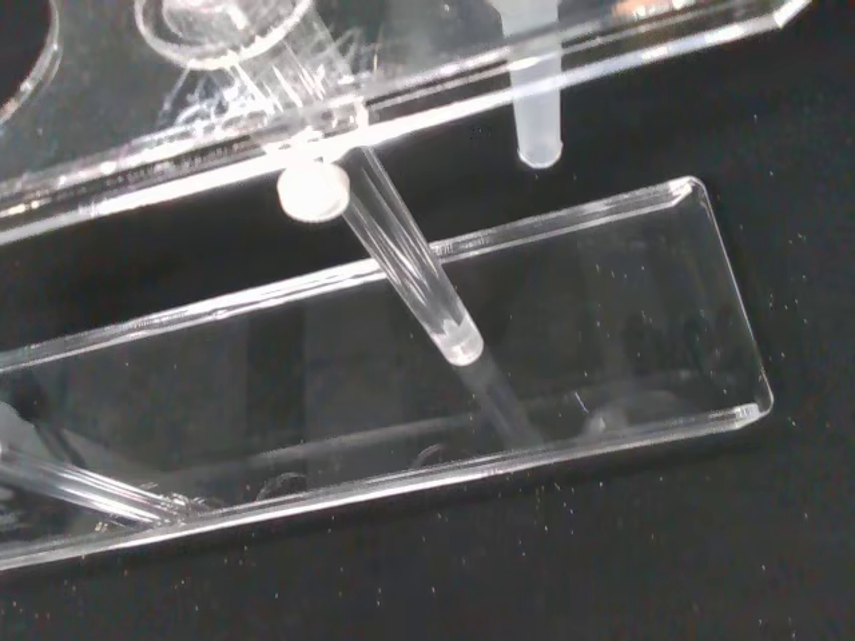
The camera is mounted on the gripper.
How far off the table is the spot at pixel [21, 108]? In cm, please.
Its height is 18.5 centimeters.

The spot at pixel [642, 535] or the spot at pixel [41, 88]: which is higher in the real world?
It's the spot at pixel [41, 88].

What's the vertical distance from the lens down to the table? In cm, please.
The camera is at 27.9 centimeters.

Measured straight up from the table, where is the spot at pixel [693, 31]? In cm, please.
It's 18.1 centimeters up.

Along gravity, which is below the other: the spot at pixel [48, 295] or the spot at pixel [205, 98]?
It's the spot at pixel [48, 295].

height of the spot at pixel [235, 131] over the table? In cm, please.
Its height is 18.4 centimeters.

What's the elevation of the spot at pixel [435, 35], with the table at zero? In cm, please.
It's 18.4 centimeters up.

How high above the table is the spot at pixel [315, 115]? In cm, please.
Its height is 18.3 centimeters.

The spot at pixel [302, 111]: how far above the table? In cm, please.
Its height is 18.4 centimeters.

